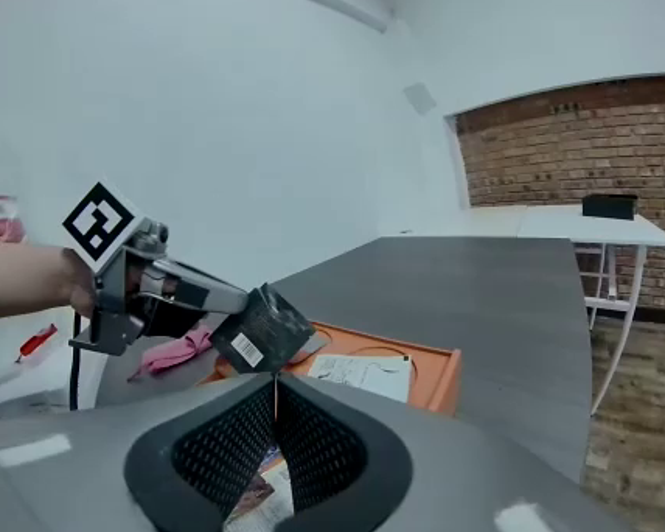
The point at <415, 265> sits 70.5 centimeters from the camera.
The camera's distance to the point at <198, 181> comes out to 58.3 centimeters.
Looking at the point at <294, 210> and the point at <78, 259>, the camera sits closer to the point at <78, 259>.
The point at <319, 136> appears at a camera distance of 88.0 centimeters.
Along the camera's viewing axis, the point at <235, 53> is 60.9 centimeters out.
